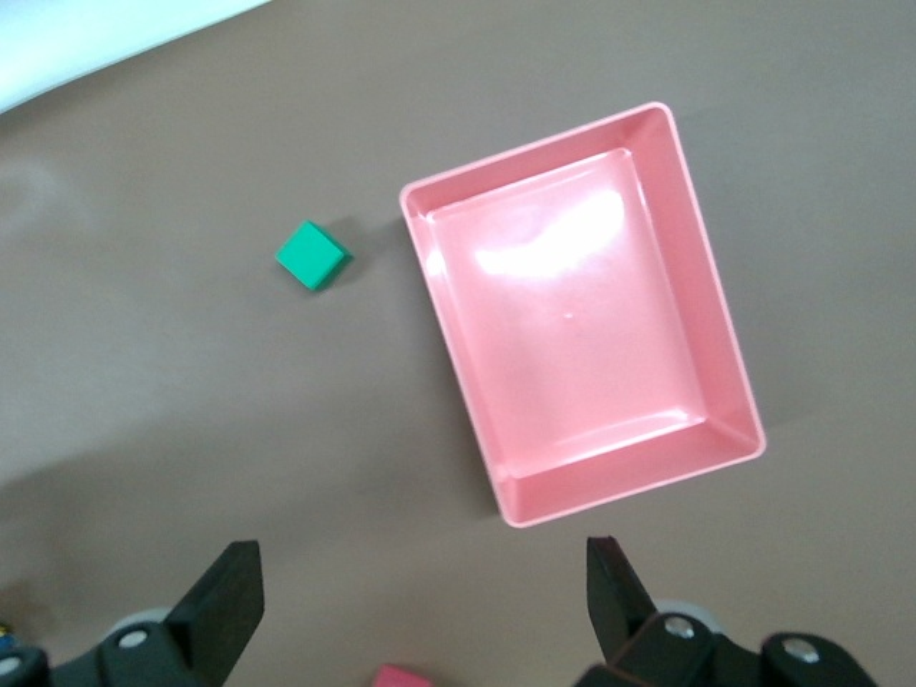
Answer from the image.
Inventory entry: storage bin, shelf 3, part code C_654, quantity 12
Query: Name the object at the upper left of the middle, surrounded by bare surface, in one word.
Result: Block
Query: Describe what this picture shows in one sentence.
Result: An empty pink tray and a small green block sit on a grey surface, with black gripper fingers and part of a pink object at the bottom edge.
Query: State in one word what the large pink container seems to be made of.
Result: Plastic
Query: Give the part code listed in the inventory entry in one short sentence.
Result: The part code is C_654.
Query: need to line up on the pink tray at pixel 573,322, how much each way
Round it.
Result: 13 centimeters to the right and 4 centimeters up in the end effector's frame.
